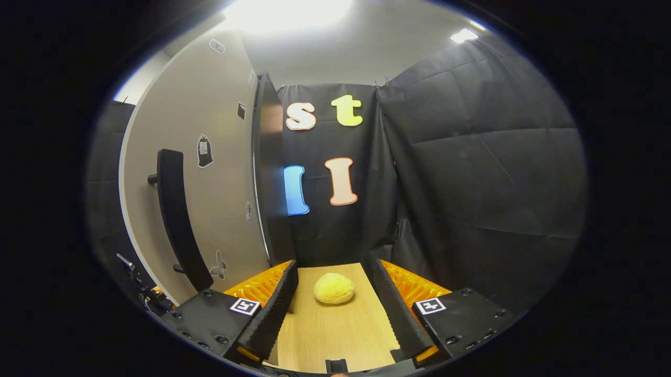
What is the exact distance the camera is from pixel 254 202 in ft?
1.226

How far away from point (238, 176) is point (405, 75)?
1042 millimetres

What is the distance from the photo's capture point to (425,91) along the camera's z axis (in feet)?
1.947

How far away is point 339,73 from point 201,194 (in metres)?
1.421

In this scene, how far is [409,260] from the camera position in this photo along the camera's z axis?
83.1 centimetres

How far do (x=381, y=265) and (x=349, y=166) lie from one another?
89.6 cm

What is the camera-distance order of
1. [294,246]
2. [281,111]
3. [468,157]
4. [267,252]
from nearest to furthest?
[267,252], [468,157], [281,111], [294,246]

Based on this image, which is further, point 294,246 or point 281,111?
point 294,246

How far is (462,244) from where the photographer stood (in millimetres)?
500

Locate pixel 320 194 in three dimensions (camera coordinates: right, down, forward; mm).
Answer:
(-94, 15, 974)

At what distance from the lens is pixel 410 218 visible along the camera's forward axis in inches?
34.76

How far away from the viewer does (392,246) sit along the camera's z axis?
964mm

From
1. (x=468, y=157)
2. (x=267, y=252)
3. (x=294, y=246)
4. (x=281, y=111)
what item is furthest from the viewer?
(x=294, y=246)

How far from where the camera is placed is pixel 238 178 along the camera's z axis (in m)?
0.301

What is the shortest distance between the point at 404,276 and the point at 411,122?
848 millimetres

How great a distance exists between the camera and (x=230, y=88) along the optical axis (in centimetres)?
21.9

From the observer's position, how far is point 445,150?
1.834ft

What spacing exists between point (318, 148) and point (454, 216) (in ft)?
2.698

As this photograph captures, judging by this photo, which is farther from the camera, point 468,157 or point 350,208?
point 350,208

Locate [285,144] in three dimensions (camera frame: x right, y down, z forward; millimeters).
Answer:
(-310, -331, 947)

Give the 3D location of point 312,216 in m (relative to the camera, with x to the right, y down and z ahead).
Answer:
(-0.141, 0.162, 0.973)

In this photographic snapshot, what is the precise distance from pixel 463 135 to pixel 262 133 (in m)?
0.685
